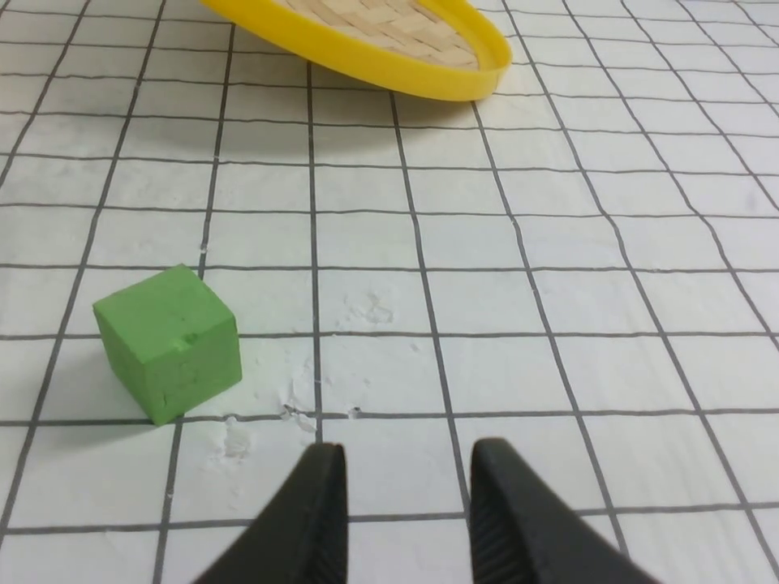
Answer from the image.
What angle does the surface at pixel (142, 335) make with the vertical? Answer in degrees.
87 deg

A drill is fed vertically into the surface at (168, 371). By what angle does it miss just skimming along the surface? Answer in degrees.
0 deg

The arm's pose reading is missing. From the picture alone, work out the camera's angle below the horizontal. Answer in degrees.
43 deg

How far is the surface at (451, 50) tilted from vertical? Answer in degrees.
85 deg

